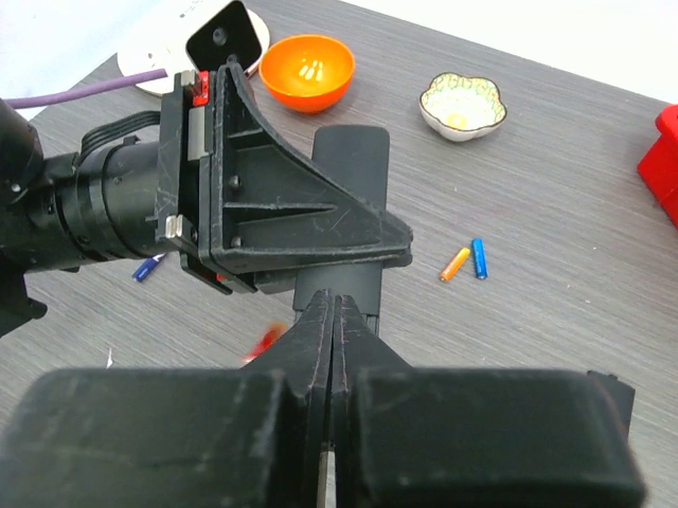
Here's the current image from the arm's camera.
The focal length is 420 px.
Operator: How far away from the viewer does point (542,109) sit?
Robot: 52.3 cm.
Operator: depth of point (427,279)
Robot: 41.1 cm.
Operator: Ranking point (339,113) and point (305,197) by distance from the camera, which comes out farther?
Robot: Point (339,113).
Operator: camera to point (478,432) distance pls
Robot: 3.2 cm.
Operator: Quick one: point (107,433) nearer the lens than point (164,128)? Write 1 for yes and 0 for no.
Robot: 1
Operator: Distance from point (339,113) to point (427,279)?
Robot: 24.8 cm.
